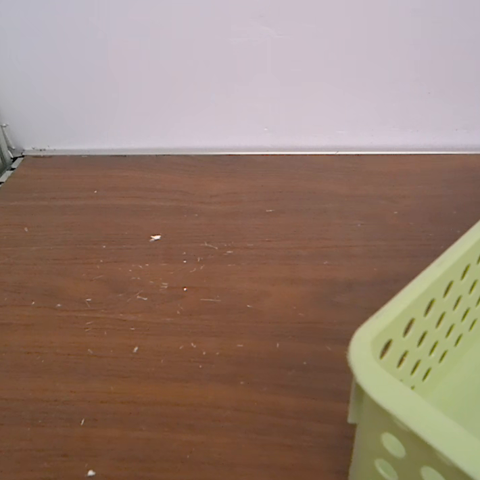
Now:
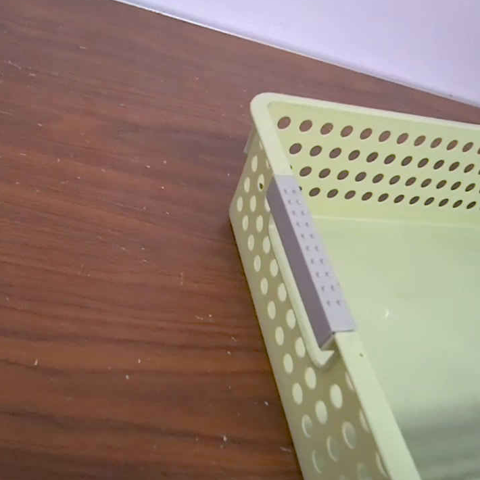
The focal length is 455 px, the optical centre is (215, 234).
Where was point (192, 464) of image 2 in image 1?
out of view
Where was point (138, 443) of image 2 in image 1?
out of view
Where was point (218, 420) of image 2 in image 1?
out of view
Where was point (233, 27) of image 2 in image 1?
[411, 145]
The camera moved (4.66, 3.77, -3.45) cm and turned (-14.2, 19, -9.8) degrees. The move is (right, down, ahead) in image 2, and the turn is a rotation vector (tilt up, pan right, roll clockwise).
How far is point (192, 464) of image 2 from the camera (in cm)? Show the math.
Match in image 1: out of view, so can't triangulate
Depth ≈ 20.8 cm
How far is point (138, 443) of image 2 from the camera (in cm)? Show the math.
Match in image 1: out of view, so can't triangulate
Depth ≈ 20.7 cm
